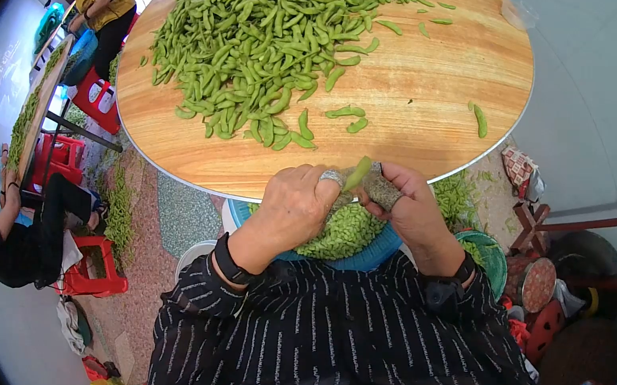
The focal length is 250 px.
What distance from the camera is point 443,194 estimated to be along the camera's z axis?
0.973 metres

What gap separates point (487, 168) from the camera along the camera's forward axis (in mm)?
997

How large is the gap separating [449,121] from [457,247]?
8.15 inches

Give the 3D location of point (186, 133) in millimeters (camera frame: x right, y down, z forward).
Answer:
(-211, -100, 372)

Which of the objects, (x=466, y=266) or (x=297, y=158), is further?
(x=297, y=158)

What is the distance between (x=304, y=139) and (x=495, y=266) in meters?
0.785

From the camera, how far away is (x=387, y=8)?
0.372 metres

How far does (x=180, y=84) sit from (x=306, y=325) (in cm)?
45.3

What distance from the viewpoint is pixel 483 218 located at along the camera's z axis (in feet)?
3.150

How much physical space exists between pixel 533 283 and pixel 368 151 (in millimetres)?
958

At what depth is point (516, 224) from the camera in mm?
913

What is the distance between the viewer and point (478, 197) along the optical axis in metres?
0.983

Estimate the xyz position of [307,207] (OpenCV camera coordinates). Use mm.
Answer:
(-1, 14, 230)

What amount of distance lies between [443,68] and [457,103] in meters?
0.074

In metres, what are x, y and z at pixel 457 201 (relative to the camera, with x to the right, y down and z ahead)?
(0.676, 0.043, 0.970)

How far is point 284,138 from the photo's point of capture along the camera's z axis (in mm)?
344

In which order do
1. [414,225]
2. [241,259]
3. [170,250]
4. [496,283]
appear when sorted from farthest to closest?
[170,250]
[496,283]
[241,259]
[414,225]

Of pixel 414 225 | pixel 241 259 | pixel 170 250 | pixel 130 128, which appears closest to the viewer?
pixel 414 225

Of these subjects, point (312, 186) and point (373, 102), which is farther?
point (373, 102)

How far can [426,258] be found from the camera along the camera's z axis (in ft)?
0.796

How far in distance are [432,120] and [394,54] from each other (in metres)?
0.136

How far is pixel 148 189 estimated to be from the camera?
47.81 inches

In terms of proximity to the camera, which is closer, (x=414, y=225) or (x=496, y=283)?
(x=414, y=225)
